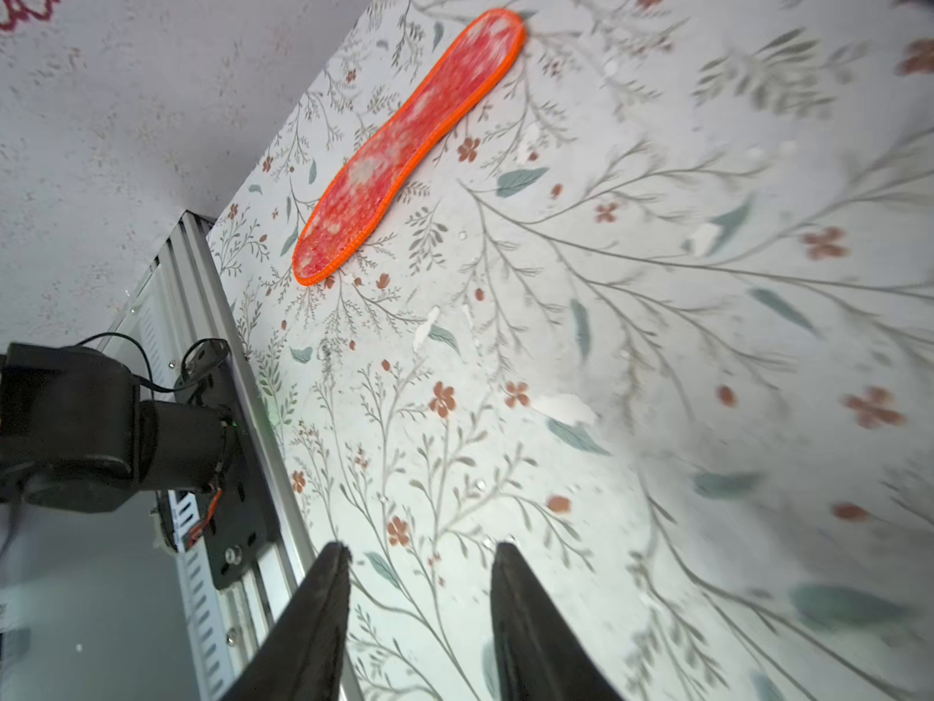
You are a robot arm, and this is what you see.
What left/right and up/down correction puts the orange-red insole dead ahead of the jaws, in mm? Right 44 millimeters, then up 137 millimeters.
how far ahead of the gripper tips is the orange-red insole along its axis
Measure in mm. 275 millimeters.
